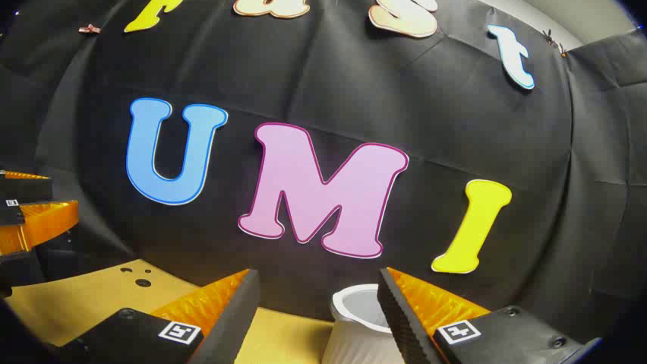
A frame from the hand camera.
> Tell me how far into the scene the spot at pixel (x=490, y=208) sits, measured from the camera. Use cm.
57.0 cm
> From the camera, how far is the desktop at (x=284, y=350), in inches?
17.8 in
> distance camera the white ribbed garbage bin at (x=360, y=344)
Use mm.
322 mm
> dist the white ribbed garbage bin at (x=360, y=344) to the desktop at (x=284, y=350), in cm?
25.7 cm
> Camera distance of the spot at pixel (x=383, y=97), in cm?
55.0 cm
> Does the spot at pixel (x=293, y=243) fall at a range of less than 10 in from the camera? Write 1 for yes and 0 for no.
0
